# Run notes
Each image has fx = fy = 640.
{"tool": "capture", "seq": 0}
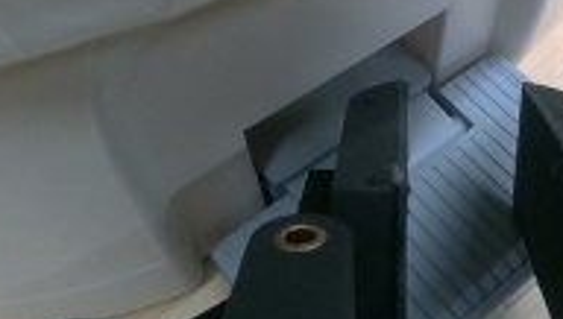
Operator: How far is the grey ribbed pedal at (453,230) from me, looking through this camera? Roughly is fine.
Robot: 9 centimetres
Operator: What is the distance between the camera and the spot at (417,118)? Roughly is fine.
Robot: 10 centimetres
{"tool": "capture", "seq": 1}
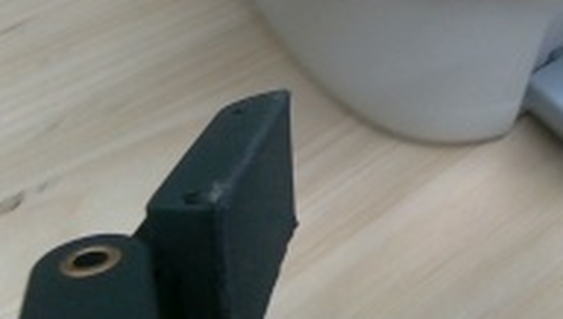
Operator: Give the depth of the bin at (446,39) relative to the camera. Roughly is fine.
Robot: 17 centimetres
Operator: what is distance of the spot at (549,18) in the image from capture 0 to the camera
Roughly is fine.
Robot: 14 centimetres
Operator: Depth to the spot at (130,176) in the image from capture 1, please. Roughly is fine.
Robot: 23 centimetres
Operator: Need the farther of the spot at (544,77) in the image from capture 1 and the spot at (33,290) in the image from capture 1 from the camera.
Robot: The spot at (544,77) in the image from capture 1
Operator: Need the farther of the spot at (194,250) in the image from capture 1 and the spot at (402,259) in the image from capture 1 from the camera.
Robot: The spot at (402,259) in the image from capture 1
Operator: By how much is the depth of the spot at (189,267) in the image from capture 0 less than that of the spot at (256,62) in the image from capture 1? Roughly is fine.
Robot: 15 centimetres
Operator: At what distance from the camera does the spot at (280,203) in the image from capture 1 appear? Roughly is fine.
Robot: 10 centimetres
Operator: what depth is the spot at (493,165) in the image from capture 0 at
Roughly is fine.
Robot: 10 centimetres
